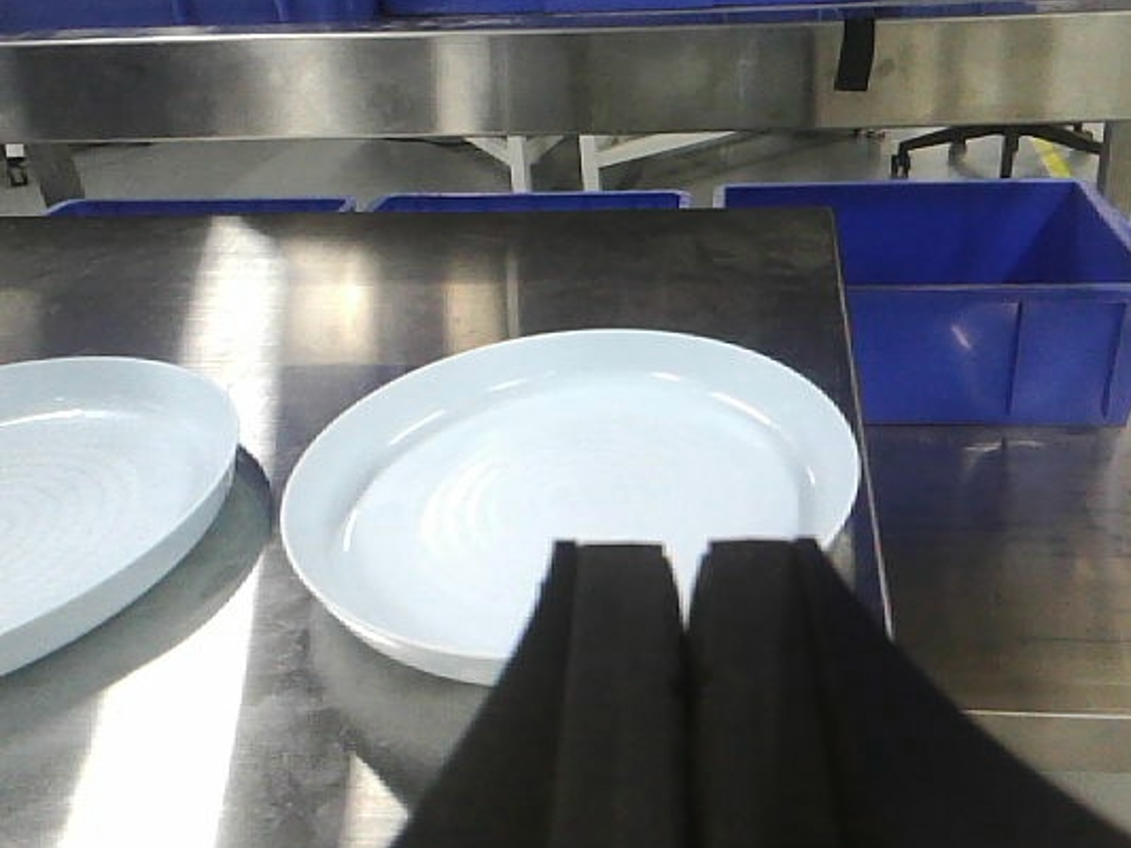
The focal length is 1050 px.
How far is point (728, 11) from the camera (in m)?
0.641
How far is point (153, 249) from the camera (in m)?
0.589
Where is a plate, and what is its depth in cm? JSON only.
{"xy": [431, 501], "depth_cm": 35.7}
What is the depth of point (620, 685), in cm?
9.0
